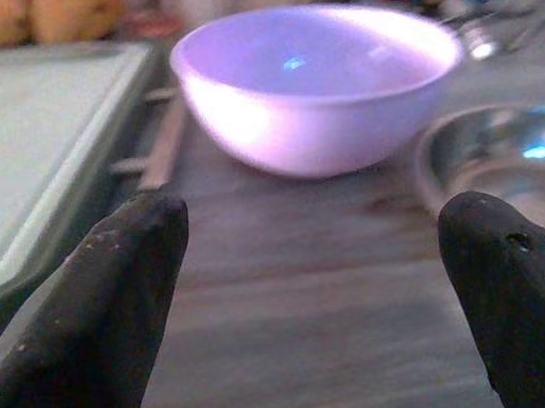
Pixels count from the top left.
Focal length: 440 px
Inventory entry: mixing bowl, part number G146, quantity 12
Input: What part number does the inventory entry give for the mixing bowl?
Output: The part number is G146.
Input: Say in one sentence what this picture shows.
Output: The picture shows a gripper's view of a tabletop with a purple bowl, a metal bowl and a few other items.
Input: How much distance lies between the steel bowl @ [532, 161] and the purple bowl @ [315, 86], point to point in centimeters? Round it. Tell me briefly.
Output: 12 cm or so.
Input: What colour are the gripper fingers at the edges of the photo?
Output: The gripper fingers are black.
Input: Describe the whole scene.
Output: Two dark gripper fingers reach over a greyish, wood-look surface. Beyond them is a light purple bowl, with a shiny metal bowl to its right and a pale, flat tray-like object to the left. The background is blurry, with some rounded yellow-orange things at the top left.
